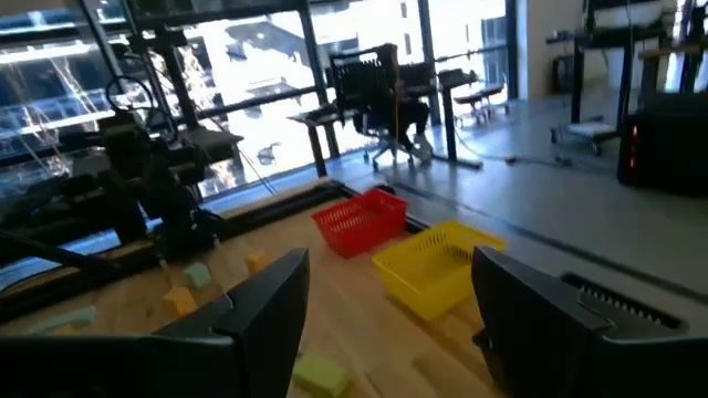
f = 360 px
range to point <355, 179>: 3.37 meters
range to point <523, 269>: 0.09 meters
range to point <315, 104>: 3.79 meters
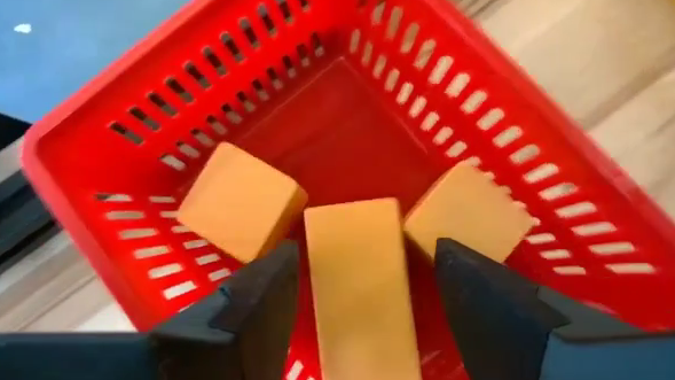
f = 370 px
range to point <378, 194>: 0.15 meters
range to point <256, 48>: 0.12 meters
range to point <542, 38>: 0.15 meters
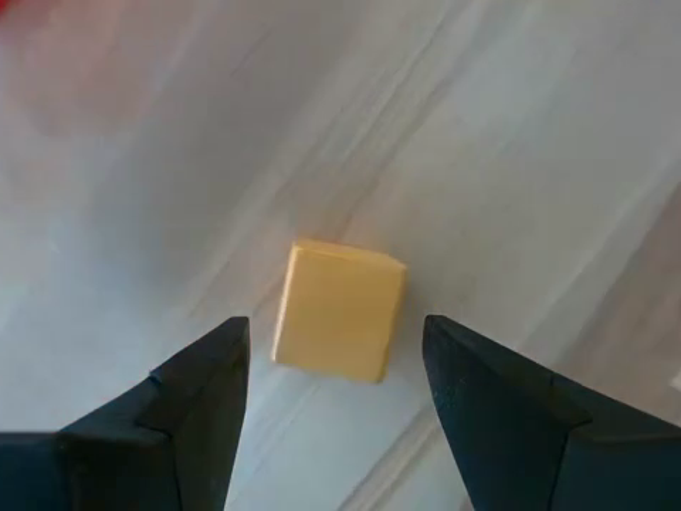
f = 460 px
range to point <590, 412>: 0.07 meters
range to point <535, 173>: 0.14 meters
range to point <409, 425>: 0.15 meters
